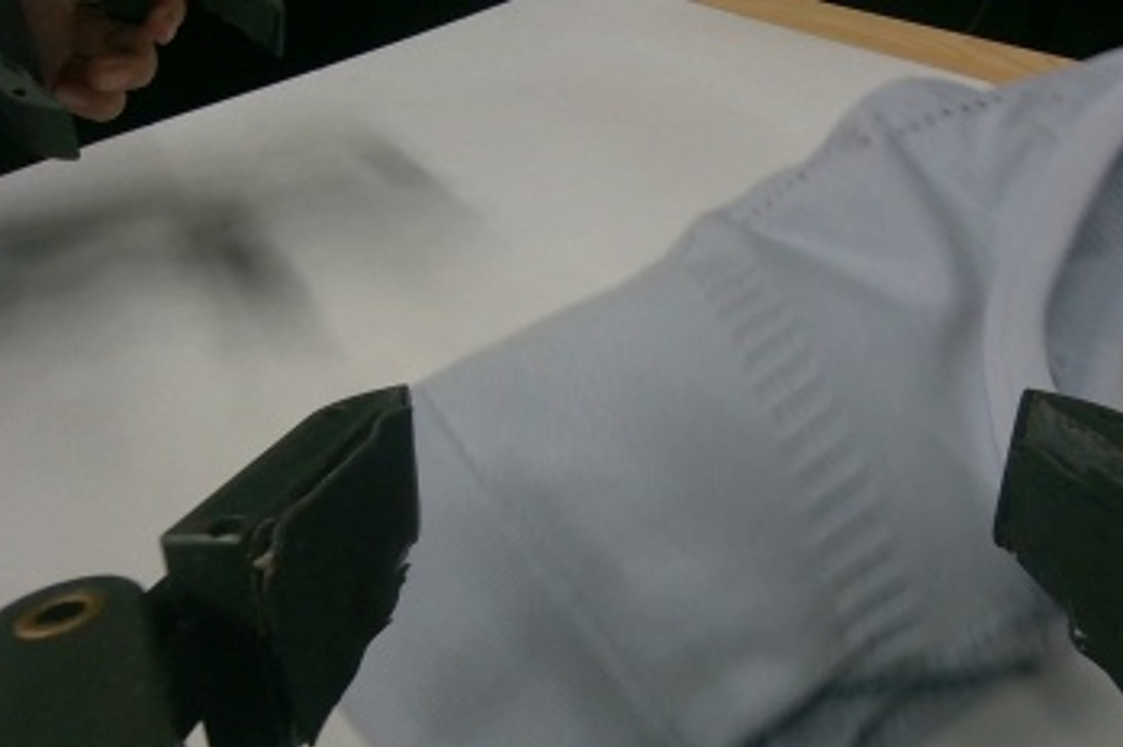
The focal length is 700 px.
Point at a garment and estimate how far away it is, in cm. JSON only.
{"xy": [999, 236], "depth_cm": 17.6}
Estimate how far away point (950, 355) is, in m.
0.15
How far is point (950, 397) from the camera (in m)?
0.15
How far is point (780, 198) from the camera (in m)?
0.20
